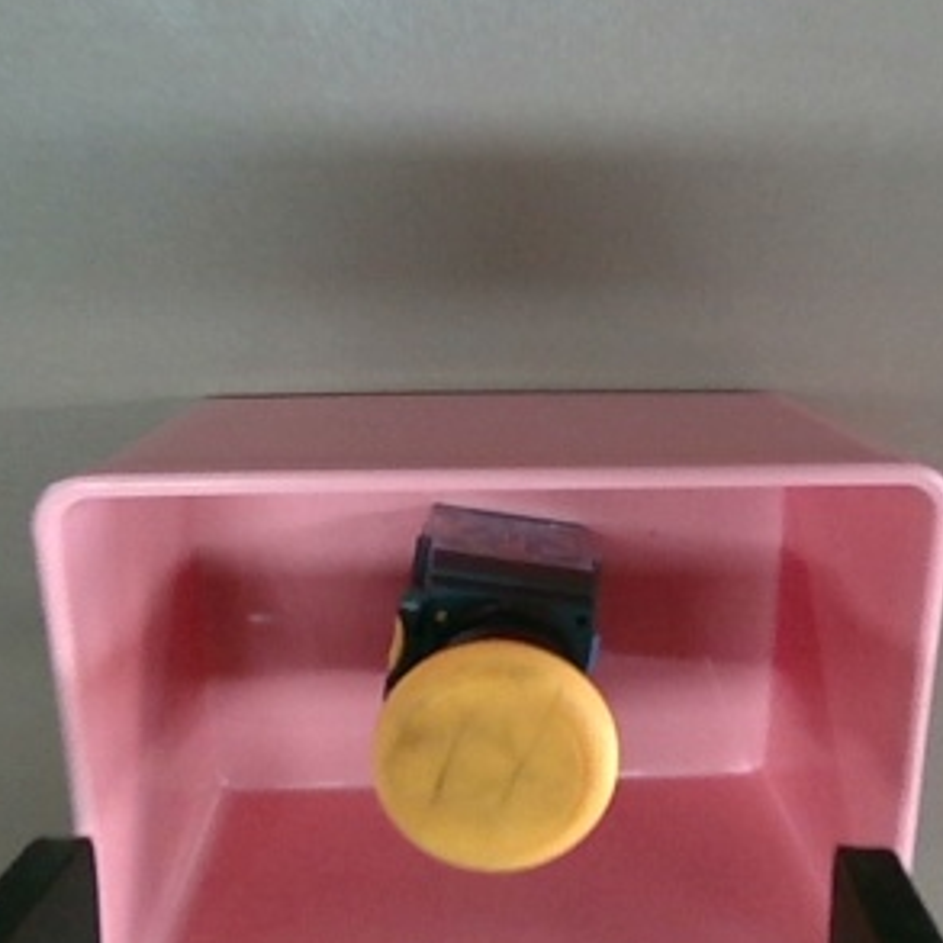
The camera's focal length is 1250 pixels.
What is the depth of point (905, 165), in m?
0.26
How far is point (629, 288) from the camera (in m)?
0.26
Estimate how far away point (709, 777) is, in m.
0.29
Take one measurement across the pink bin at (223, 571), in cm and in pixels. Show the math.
True size: about 14.2 cm
Opposite edges: (67, 732), (929, 696)
Apparent size = sqrt((929 - 67)^2 + (732 - 696)^2) = 863 px
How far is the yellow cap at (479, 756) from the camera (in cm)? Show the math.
True size: about 3.8 cm
Opposite edges: (374, 756), (616, 756)
Apparent size = 616 - 374 = 242 px
Depth = focal length * true size / apparent size = 1250 * 3.8 / 242 = 19.6 cm
